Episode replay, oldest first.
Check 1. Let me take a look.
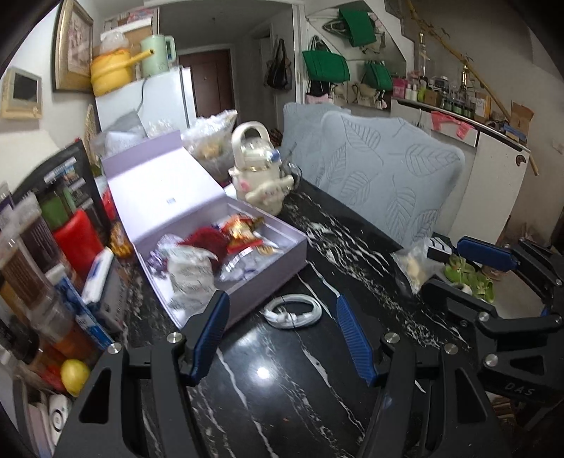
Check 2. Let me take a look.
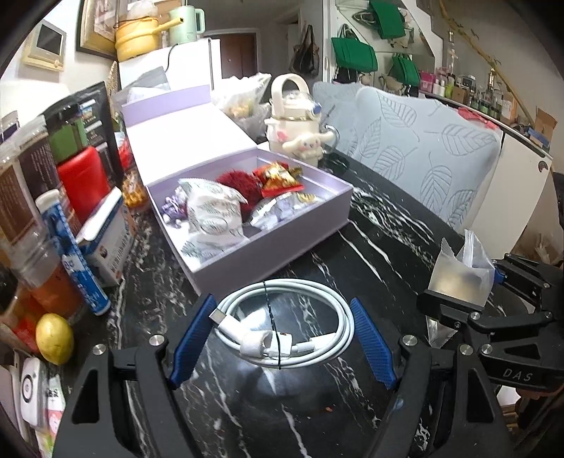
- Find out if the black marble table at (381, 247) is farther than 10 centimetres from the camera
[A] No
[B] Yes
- B
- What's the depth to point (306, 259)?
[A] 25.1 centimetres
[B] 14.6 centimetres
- A
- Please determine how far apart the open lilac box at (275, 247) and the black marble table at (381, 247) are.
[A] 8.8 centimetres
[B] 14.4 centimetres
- B
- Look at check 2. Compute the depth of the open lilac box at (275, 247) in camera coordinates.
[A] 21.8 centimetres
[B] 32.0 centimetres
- A
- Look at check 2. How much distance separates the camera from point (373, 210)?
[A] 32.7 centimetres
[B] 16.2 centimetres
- A
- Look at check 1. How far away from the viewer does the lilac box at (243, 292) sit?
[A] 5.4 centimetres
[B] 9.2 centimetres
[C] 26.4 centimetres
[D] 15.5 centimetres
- C
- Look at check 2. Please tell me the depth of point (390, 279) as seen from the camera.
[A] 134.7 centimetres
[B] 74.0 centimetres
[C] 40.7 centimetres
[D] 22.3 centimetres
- D
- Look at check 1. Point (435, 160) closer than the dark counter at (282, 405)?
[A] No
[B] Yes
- A
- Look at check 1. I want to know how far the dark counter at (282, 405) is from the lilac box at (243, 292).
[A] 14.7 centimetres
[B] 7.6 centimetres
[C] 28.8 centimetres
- A
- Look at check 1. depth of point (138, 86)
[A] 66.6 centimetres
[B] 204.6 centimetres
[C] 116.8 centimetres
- A
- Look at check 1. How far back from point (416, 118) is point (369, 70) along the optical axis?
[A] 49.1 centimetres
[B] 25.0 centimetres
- A
